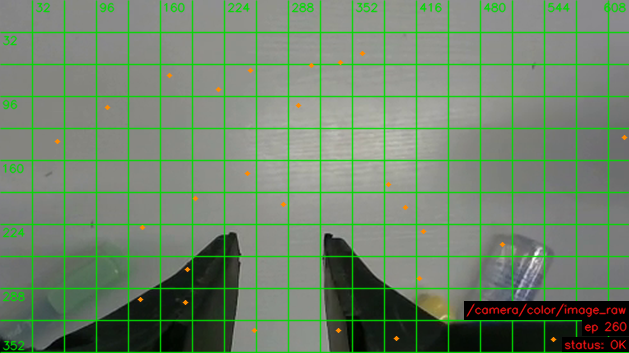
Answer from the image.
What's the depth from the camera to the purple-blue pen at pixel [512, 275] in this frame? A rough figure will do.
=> Roughly 353 mm from the viewpoint.
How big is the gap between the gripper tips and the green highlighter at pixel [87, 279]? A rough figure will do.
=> Looks like 190 mm.
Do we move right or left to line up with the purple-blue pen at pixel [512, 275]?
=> Right.
